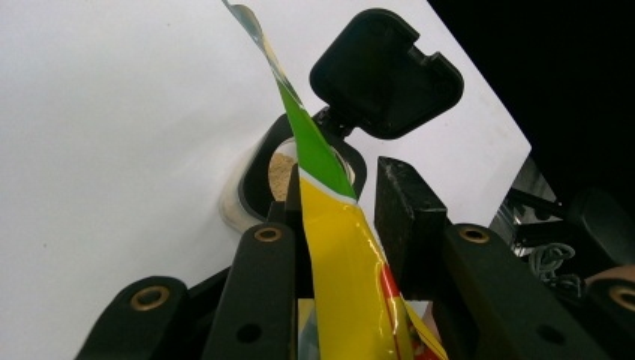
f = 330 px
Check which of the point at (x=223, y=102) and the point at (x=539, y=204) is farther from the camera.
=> the point at (x=539, y=204)
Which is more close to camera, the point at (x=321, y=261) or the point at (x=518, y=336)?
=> the point at (x=518, y=336)
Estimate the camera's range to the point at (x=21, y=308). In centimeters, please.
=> 19.3cm
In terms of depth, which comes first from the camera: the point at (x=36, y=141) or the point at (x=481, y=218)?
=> the point at (x=36, y=141)
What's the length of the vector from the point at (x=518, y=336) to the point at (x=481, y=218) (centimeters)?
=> 38.0cm
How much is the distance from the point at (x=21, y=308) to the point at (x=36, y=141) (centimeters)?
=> 10.4cm
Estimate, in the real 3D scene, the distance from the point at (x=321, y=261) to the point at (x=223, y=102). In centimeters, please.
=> 23.1cm
